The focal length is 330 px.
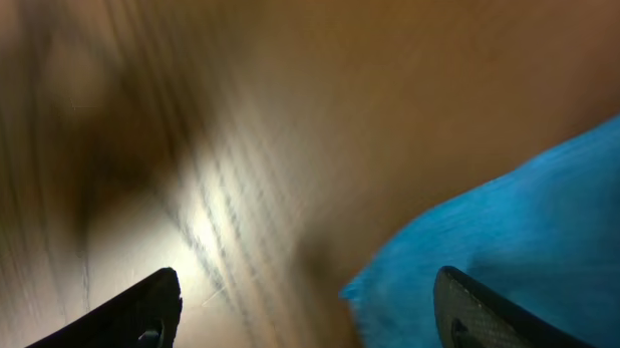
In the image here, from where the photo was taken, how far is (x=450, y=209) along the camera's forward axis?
0.444 ft

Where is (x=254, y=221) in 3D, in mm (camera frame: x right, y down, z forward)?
(-25, 21, 148)

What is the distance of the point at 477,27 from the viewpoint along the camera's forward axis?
0.461 feet

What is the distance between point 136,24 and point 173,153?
7.4 centimetres

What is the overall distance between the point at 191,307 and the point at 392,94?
133 millimetres

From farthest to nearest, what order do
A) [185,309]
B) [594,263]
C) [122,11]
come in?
[122,11] > [185,309] > [594,263]

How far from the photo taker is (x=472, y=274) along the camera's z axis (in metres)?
0.131

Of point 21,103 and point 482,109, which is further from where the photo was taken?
point 21,103

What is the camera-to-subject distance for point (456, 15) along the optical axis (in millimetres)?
142

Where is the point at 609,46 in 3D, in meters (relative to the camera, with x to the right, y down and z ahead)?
(0.120, -0.051, 0.132)

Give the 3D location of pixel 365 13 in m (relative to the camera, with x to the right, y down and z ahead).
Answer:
(0.025, -0.073, 0.149)

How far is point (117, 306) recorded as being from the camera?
7.0cm

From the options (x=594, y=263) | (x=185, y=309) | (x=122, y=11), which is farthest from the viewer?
(x=122, y=11)

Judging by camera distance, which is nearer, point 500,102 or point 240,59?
point 500,102

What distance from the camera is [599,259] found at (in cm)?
12.5

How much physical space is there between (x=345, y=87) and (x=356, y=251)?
7.2 centimetres

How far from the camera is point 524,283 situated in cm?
12.8

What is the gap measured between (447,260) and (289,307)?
70 mm

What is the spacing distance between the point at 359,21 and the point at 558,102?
0.294 ft

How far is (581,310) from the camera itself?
124 millimetres

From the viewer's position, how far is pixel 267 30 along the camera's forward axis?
156 millimetres

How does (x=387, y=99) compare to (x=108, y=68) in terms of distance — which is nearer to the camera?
(x=387, y=99)
